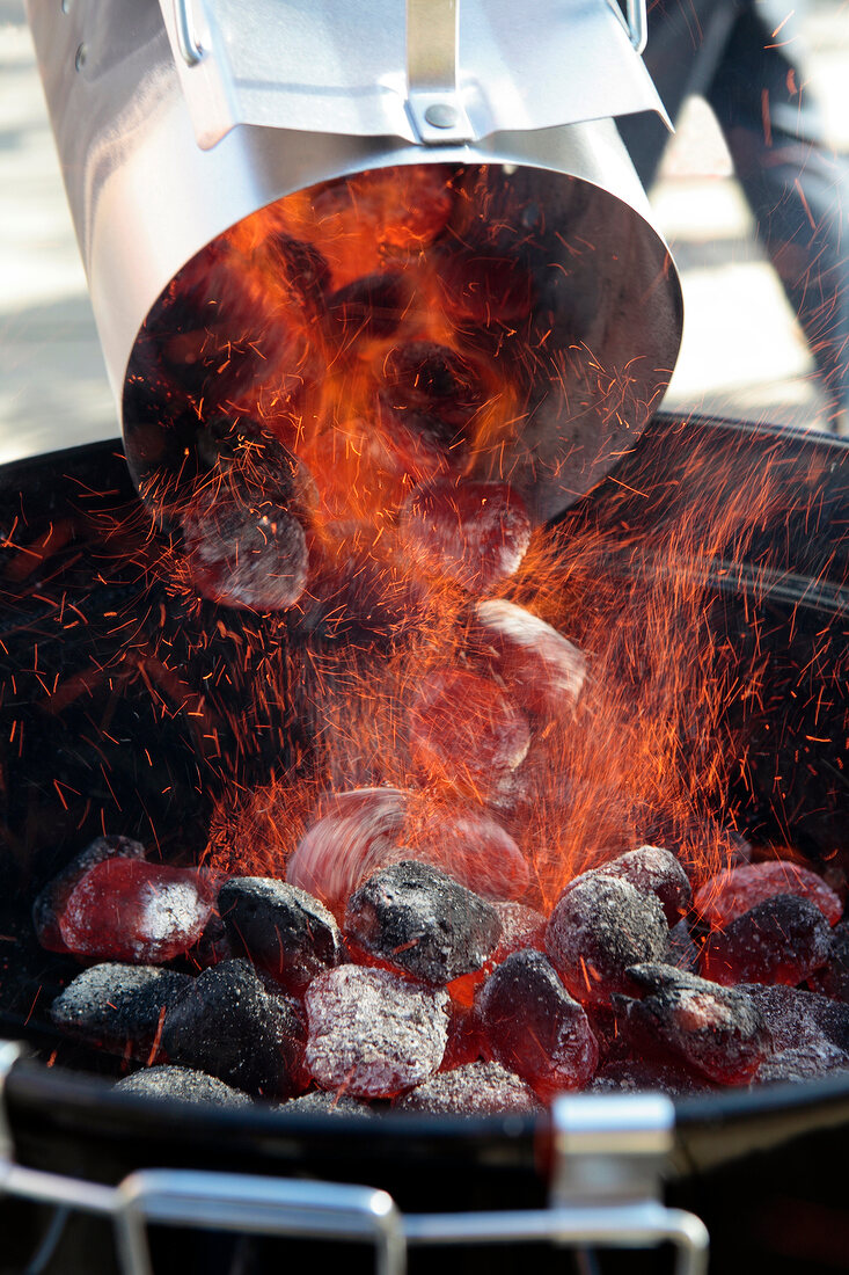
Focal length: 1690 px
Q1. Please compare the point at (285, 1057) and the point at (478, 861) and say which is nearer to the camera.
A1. Looks like the point at (285, 1057).

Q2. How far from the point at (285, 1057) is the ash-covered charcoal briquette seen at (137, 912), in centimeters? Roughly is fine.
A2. About 9 centimetres, straight-line.

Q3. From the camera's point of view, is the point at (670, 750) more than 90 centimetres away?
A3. no

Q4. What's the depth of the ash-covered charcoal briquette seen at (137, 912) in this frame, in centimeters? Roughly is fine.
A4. 57 centimetres, roughly.

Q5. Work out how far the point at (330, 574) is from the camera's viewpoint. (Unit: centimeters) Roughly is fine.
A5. Looks like 65 centimetres.

